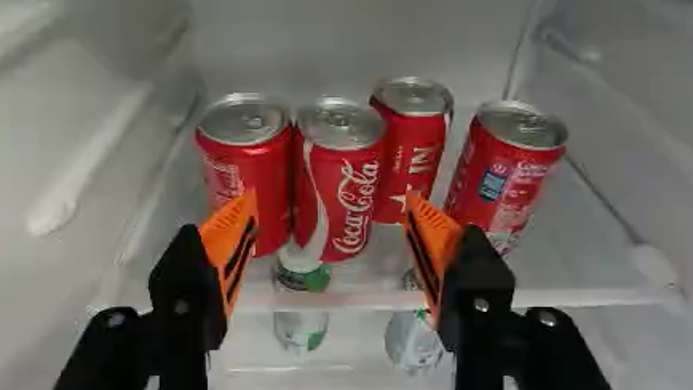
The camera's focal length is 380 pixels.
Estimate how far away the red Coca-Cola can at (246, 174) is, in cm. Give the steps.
Actual span ≈ 5.3 cm
Opposite edges: (203, 174), (289, 174)
Span in the image = 289 - 203 = 86 px
Distance = focal length × actual span / span in the image = 380 × 5.3 / 86 = 23.4 cm
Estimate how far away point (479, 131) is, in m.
0.242
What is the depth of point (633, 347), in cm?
30.4
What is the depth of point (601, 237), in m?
0.322
